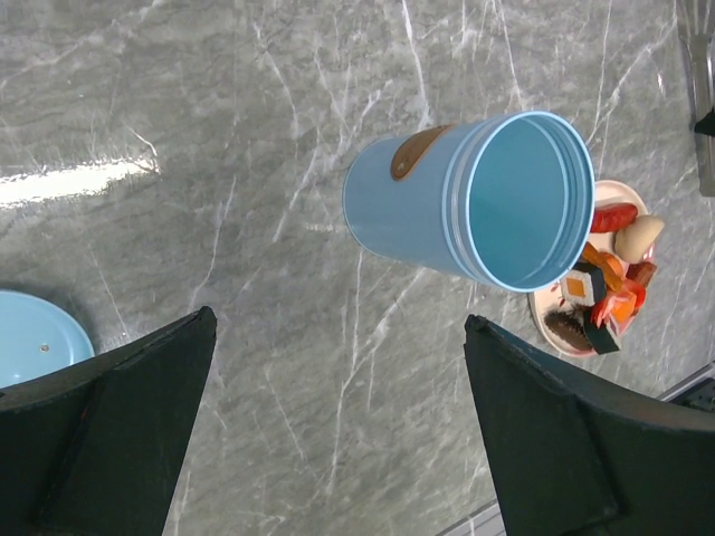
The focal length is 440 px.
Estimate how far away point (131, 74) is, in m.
0.286
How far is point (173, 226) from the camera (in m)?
0.313
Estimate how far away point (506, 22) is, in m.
0.412
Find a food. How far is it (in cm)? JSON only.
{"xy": [634, 240], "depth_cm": 48.7}
